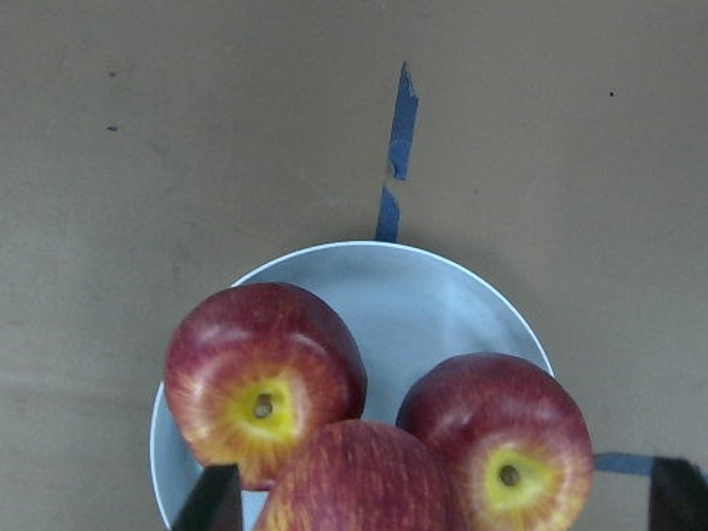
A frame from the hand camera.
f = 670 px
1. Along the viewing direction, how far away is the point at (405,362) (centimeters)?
30.9
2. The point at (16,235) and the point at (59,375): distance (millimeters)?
66
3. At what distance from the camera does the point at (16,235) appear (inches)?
12.0
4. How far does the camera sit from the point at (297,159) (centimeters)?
30.1
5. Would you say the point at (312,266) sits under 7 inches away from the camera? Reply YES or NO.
NO
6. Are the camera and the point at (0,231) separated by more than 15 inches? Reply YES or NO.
NO
